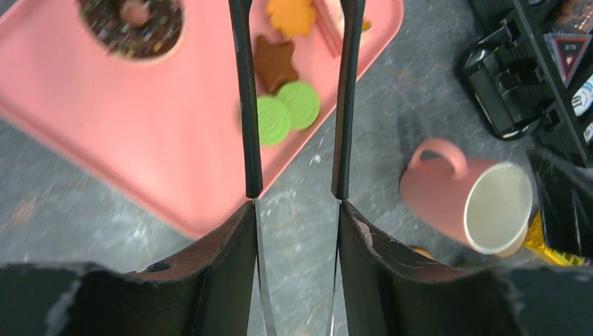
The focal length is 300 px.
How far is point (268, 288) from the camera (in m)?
0.313
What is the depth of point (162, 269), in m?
0.072
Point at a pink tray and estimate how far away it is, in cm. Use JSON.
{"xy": [138, 120], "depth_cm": 24.5}
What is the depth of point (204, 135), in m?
0.265
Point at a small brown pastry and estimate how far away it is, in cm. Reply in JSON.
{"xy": [136, 26], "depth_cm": 21.0}
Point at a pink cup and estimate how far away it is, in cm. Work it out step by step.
Pixel: (468, 195)
Opposite edges: (447, 235), (485, 160)
Size in pixels = sqrt((485 - 447)^2 + (235 - 160)^2) = 84 px
True size: about 7.6 cm
Depth = focal length * true size / size in pixels = 300 * 7.6 / 84 = 27.1 cm
